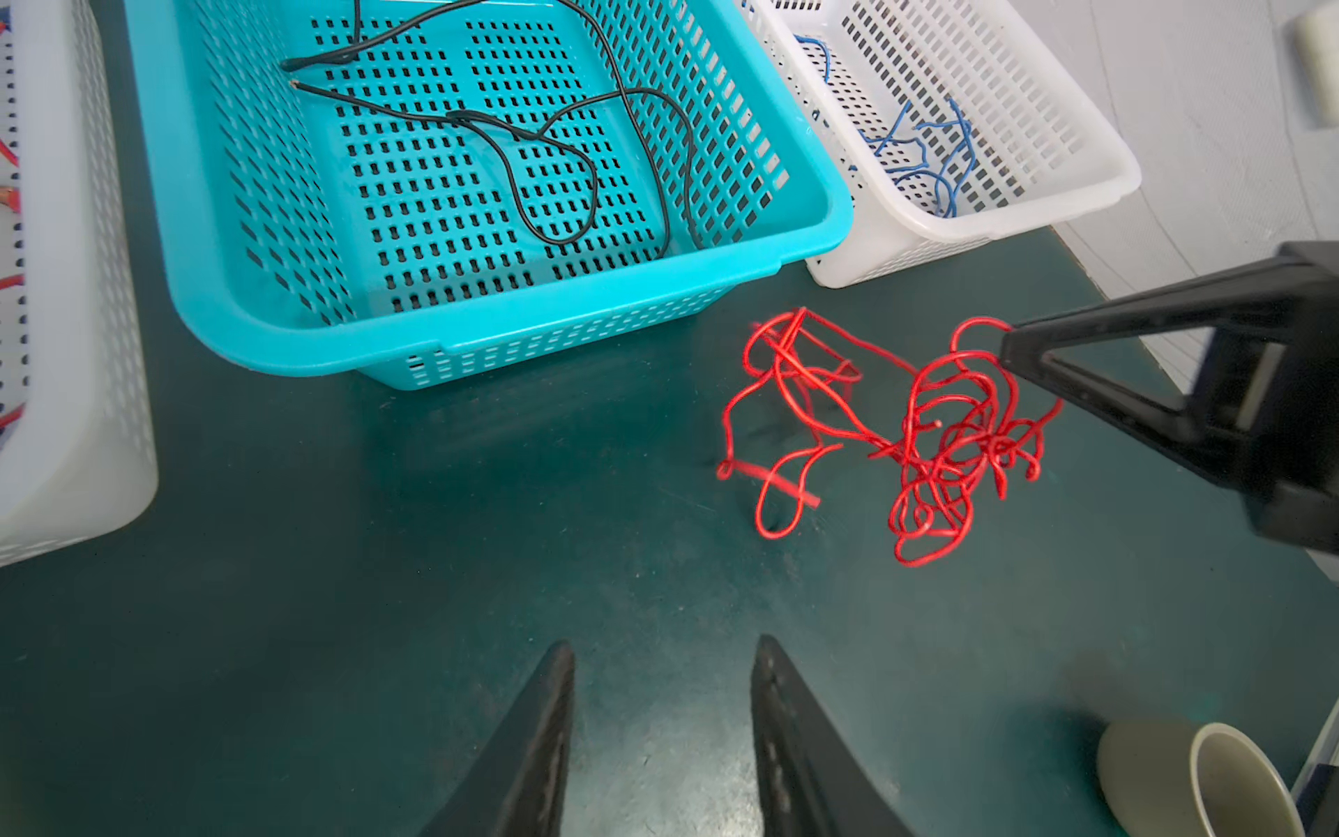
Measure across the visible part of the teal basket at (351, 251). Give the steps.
Real size ≈ 25.9 cm
Opposite edges: (154, 194), (848, 194)
Size in the image = 848 - 154 = 694 px
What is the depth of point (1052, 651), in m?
0.288
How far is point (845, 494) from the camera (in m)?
0.290
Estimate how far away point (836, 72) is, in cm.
46.3
